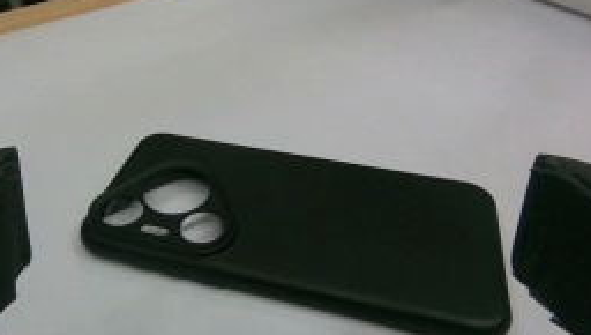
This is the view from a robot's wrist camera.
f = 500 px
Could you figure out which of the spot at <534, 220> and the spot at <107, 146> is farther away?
the spot at <107, 146>
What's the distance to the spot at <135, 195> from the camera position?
~8.4 inches
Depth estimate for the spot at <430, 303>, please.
~7.2 inches
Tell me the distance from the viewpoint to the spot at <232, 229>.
~7.9 inches
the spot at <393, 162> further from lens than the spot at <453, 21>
no
